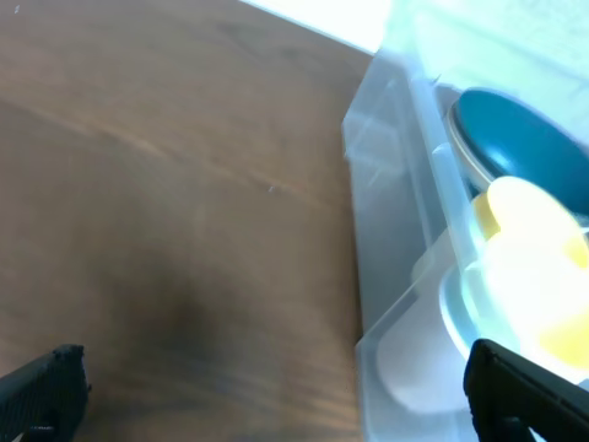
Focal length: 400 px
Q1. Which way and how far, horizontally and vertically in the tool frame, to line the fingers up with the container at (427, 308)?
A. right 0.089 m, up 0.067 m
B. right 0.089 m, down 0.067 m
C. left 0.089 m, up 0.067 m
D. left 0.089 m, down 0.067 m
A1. B

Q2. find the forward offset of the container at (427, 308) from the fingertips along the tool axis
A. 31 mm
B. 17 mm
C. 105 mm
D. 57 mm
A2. C

